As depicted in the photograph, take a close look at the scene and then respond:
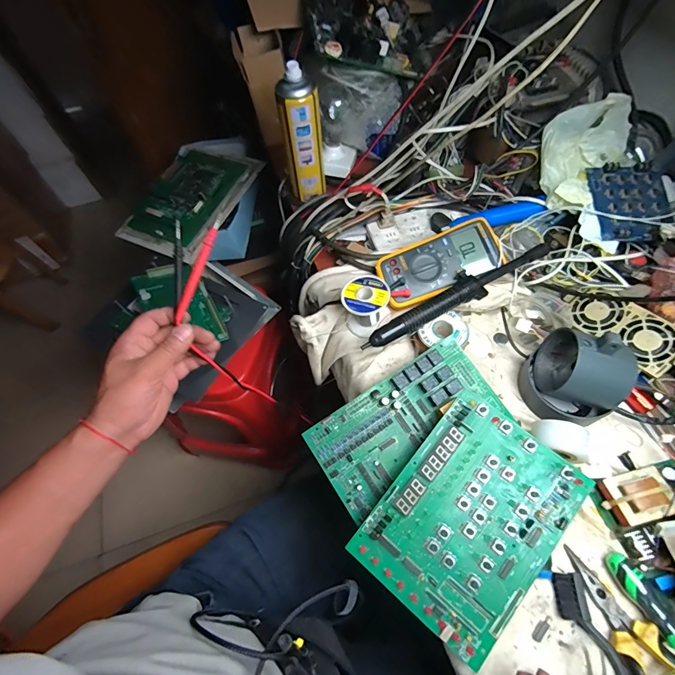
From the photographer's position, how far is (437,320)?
0.517 metres

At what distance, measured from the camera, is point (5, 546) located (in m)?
0.323

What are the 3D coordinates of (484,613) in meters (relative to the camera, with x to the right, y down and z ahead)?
(0.143, 0.269, 0.366)

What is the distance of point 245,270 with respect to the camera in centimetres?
93.9

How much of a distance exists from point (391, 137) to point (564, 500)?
660mm

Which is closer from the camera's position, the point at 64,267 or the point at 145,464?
the point at 145,464

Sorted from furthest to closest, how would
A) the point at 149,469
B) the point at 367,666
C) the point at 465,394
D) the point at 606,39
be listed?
the point at 149,469 → the point at 606,39 → the point at 367,666 → the point at 465,394

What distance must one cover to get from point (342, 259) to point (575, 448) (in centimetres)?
40.3

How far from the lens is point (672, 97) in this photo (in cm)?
61.2

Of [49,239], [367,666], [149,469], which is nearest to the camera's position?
[367,666]

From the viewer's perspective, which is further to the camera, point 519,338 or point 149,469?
point 149,469

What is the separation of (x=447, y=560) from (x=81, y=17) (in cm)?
119.5

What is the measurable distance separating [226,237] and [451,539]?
69.3 cm

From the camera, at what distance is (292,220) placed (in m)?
0.691

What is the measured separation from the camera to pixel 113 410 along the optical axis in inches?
13.87

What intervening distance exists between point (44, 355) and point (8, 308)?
7.96 inches

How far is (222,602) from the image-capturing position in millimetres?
452

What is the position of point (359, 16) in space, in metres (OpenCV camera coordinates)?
(0.041, -0.589, 0.689)

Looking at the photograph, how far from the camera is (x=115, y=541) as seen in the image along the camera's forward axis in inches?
40.02

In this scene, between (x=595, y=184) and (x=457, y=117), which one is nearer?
(x=595, y=184)

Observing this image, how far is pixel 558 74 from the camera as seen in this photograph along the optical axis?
23.31 inches

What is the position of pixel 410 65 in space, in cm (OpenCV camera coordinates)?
(13.1, -48.6, 67.1)

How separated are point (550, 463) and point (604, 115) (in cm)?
51.2
